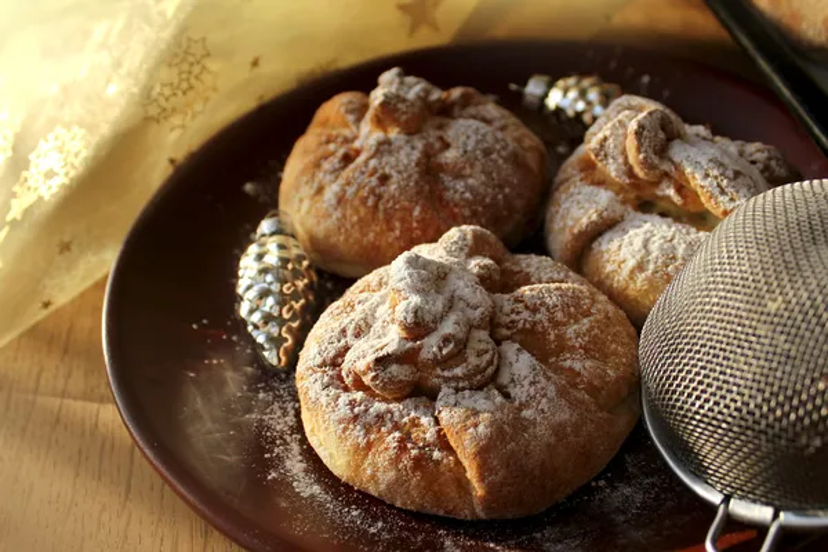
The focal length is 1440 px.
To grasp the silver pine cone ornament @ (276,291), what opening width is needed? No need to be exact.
23 millimetres
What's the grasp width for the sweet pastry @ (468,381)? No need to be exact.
88 millimetres
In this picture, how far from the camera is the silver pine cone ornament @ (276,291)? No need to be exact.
422 millimetres
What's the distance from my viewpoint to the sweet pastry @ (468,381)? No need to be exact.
367 millimetres
